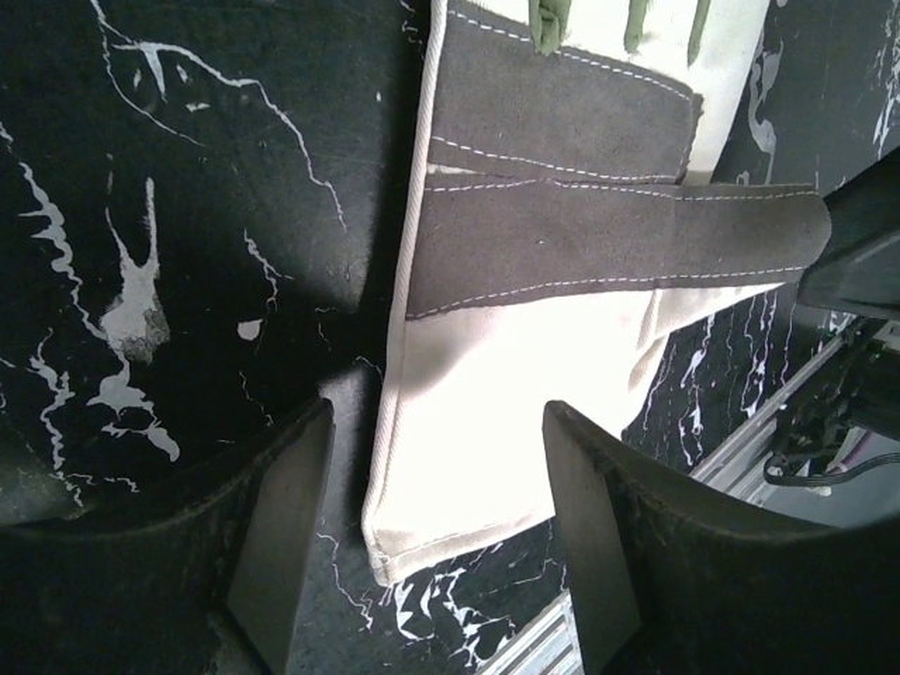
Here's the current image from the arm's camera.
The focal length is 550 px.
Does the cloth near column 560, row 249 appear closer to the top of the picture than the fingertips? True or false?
True.

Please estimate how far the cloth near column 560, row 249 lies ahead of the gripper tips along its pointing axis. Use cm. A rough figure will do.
About 6 centimeters along the axis.

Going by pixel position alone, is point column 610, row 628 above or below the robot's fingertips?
Point column 610, row 628 appears below the robot's fingertips in the frame.

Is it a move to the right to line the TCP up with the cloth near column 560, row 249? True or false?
True.

